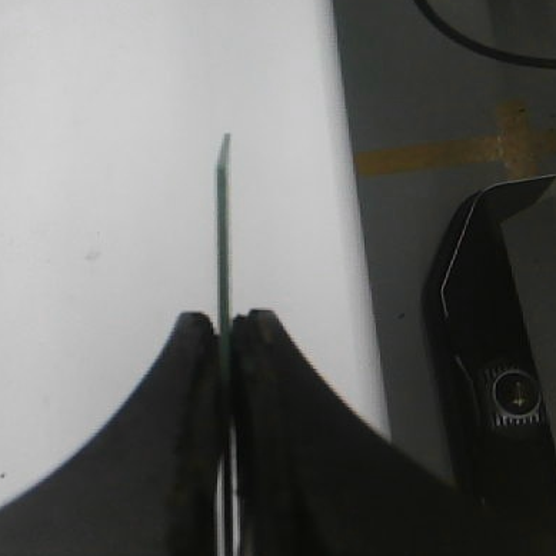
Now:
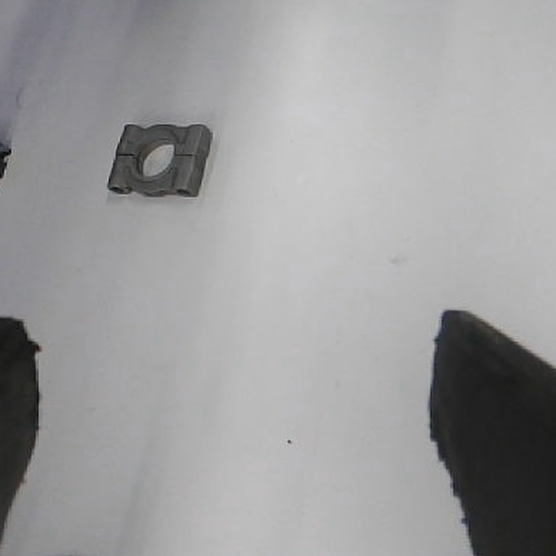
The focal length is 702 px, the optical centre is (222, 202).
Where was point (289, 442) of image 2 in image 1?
[2, 476]
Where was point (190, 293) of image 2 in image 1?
out of view
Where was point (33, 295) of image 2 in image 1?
out of view
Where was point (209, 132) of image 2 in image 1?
out of view
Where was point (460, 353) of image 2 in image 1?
on the gripper
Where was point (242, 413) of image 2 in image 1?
out of view
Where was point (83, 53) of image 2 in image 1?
out of view
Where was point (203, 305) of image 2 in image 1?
out of view
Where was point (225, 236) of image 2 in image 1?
out of view
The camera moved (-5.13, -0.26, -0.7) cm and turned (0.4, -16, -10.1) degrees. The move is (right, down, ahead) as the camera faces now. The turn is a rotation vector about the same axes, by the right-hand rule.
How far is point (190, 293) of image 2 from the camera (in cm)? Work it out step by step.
Match in image 1: out of view, so can't triangulate
Depth by eye ≈ 34.2 cm
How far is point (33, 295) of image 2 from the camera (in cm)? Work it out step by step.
Match in image 1: out of view, so can't triangulate
Depth by eye ≈ 37.9 cm
